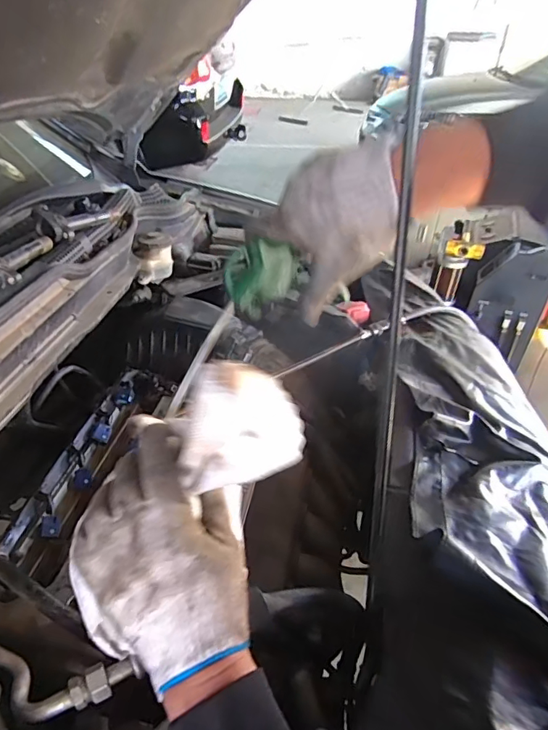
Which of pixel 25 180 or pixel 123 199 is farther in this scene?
pixel 25 180

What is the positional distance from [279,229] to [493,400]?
0.541m

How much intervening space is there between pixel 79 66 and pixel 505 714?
974 millimetres

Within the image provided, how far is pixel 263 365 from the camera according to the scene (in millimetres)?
923

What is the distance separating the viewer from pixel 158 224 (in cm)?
111.6

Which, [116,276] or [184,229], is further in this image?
[184,229]

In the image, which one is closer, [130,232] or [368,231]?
[368,231]

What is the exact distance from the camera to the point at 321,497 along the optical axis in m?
0.774

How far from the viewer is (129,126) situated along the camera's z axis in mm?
1211

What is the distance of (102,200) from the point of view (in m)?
1.061

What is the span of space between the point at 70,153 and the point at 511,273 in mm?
1400

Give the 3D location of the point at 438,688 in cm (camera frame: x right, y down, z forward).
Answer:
(14.6, 28.8, 41.4)

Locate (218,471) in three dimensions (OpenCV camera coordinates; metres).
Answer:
(-0.042, 0.080, 0.357)

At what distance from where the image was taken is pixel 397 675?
1.390 ft

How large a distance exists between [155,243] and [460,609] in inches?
35.17

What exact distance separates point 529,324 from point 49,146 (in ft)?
5.321

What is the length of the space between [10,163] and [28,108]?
76.1cm

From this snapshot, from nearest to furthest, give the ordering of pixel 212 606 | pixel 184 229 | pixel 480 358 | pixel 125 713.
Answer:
pixel 212 606, pixel 125 713, pixel 480 358, pixel 184 229

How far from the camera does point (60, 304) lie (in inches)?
28.75

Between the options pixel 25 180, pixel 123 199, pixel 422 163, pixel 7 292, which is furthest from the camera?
pixel 25 180

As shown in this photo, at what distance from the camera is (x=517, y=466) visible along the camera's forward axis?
66.1 cm

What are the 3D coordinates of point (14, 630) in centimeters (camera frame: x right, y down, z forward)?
(-28.3, 29.0, 48.5)

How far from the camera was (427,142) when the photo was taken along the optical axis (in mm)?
391
